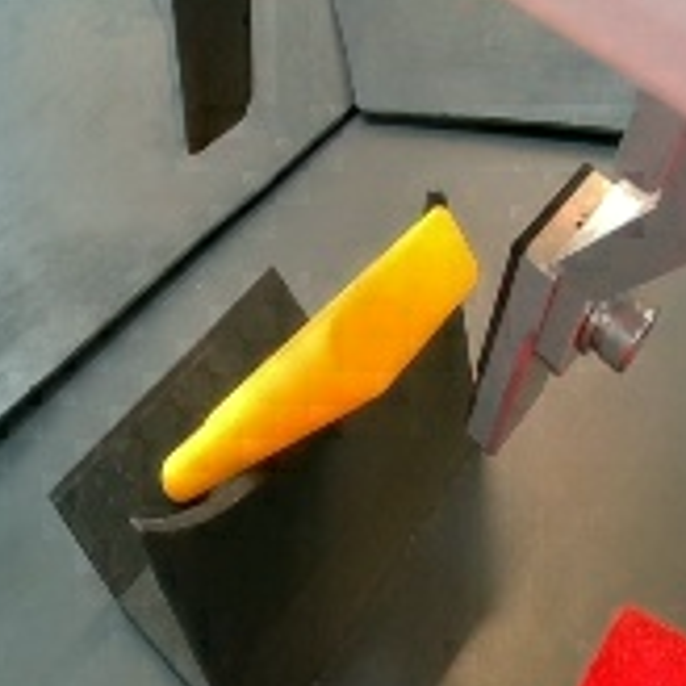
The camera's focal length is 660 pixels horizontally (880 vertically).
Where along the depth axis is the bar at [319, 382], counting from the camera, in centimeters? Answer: 12.8 cm
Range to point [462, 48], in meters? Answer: 0.420 m
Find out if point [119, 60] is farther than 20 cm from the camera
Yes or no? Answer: yes
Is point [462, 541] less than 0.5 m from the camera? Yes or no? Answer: yes
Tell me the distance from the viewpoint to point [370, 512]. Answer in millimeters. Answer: 205 mm
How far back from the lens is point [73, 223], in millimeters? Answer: 382 mm
